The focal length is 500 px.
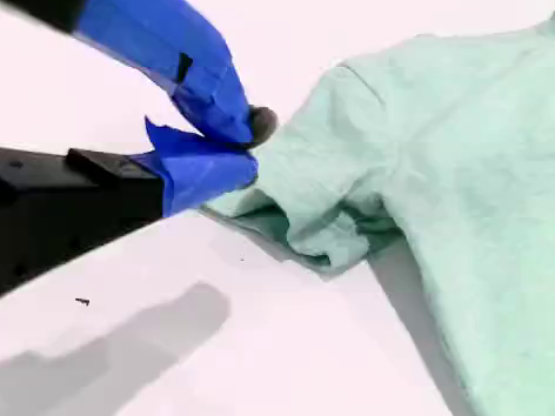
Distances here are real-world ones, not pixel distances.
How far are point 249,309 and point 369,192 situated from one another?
0.179ft

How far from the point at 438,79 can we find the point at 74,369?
0.186 meters

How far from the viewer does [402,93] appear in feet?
0.709

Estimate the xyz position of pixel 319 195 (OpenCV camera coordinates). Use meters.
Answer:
(0.013, -0.004, 0.158)

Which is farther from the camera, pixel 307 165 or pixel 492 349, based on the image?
pixel 307 165

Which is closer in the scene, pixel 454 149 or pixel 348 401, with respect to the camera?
pixel 348 401

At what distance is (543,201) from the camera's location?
0.547 feet

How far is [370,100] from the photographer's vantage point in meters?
0.208

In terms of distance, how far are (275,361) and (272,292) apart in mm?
24

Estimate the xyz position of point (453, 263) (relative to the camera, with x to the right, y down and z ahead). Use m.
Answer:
(0.052, 0.018, 0.149)

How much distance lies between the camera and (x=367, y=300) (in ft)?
0.498

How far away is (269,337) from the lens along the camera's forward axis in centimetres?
14.6

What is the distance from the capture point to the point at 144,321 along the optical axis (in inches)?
6.09

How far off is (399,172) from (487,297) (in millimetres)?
53

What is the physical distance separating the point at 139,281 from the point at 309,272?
0.054m

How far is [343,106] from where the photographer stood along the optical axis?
0.677 ft

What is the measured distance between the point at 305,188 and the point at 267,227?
0.069ft

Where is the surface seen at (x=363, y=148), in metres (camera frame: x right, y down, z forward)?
(0.033, -0.025, 0.191)

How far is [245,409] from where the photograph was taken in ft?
0.434

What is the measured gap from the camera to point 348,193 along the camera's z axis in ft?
0.529
